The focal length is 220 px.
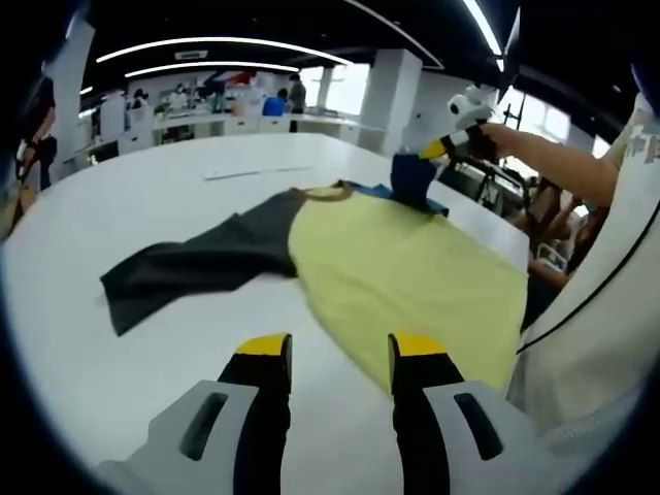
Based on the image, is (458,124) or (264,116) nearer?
(458,124)

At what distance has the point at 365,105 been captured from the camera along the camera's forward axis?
3875mm

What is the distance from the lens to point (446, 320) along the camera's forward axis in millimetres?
207

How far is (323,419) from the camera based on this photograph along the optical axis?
115 mm

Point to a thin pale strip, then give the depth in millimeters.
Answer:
(253, 172), 462 millimeters

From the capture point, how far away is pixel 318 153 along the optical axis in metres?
0.72

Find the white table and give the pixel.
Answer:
[124,206]

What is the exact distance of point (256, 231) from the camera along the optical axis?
10.75 inches

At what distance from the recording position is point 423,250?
0.32 meters

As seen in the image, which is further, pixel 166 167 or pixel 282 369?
pixel 166 167

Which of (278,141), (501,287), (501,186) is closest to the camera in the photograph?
(501,287)

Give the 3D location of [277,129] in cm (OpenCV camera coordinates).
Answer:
(-70.0, -128.4, 217.5)

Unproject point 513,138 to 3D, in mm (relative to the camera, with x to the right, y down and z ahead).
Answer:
(321, -192, 274)

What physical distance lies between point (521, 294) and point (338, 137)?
9.709 feet

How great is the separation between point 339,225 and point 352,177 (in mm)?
256

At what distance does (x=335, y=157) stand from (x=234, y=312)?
64.5cm

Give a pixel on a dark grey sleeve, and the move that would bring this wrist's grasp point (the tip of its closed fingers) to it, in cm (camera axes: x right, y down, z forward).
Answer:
[196,268], offset (-14.7, -2.3, 6.7)

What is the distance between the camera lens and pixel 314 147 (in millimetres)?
794

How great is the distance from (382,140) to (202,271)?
4.02 meters

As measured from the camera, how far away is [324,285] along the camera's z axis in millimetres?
223

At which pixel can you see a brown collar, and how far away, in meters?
(320, 193), 0.404 meters
